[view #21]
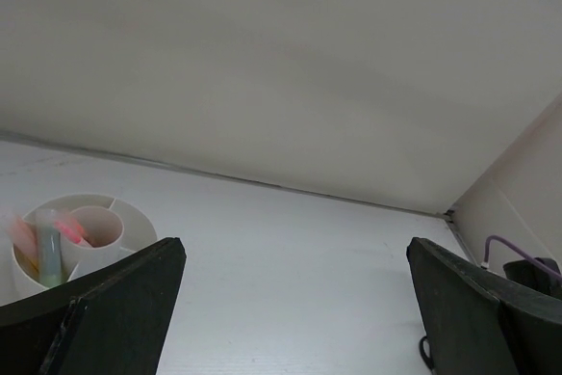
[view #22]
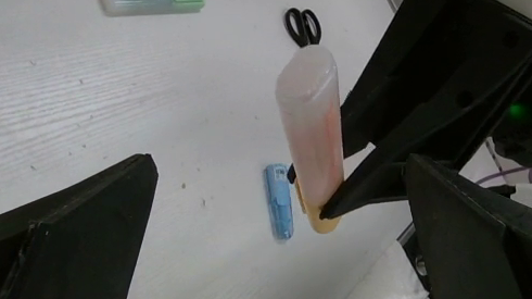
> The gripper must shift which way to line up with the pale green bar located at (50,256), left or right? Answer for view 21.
left
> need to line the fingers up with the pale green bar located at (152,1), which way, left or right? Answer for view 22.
left
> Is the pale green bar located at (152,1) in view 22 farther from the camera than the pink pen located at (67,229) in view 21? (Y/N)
Y
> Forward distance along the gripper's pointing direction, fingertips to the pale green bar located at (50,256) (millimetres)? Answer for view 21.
126
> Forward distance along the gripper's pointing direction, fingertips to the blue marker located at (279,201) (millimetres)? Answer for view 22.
143
